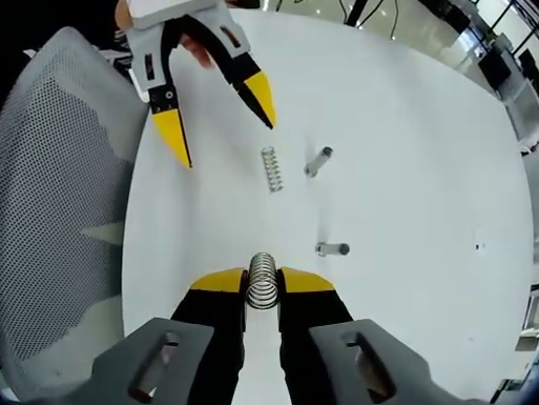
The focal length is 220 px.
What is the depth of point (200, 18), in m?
0.154
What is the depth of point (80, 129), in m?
0.193
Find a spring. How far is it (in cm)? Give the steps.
Pixel: (274, 181)
Edges: (266, 147), (277, 191)
Apparent span = √((277 - 266)² + (191 - 147)²) = 45 px
Physical span ≈ 5.6 cm
Distance from the camera = focal length · physical span / apparent span = 220 · 5.6 / 45 = 27.4 cm
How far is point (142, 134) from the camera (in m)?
0.290
